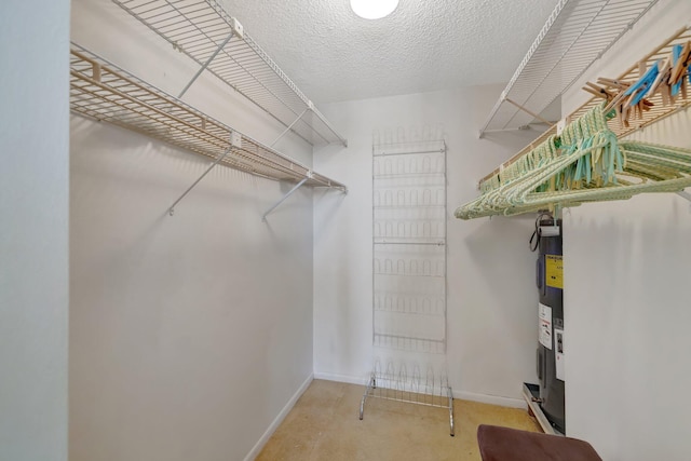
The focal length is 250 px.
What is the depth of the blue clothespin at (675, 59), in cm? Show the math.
Edges: (678, 44), (675, 96)
Real span: about 11.3 cm
Span in pixels = sqrt((678 - 675)^2 + (96 - 44)^2) = 52 px
Distance from the camera = focal length * real span / span in pixels = 250 * 11.3 / 52 = 54.3 cm
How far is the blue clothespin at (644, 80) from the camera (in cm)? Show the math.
Edges: (626, 95), (659, 61)
Real span: about 11.5 cm
Span in pixels = sqrt((659 - 626)^2 + (95 - 61)^2) = 47 px
Distance from the camera = focal length * real span / span in pixels = 250 * 11.5 / 47 = 61.2 cm
